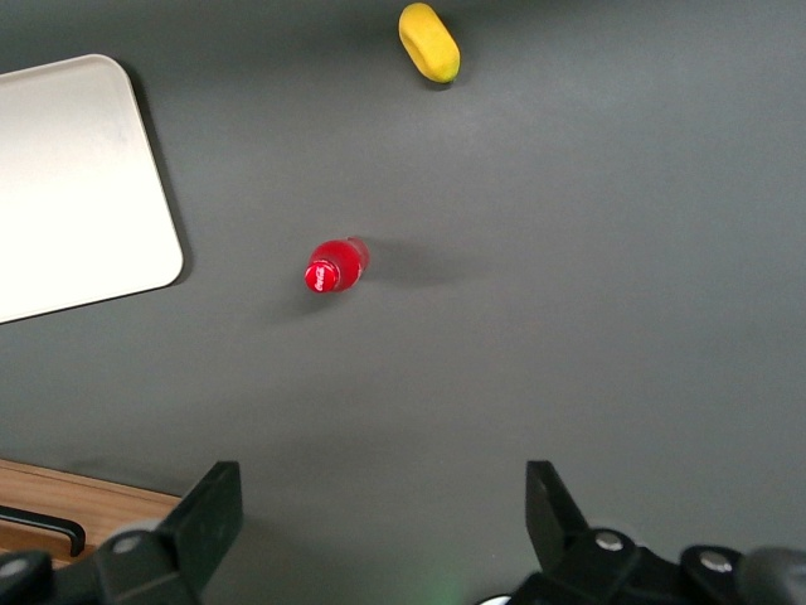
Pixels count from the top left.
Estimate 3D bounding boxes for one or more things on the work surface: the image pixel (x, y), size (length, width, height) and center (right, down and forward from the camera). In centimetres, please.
red soda bottle: [335, 266], [4.8, 4.5, 16.9], [-6.4, -4.4, 51.8] cm

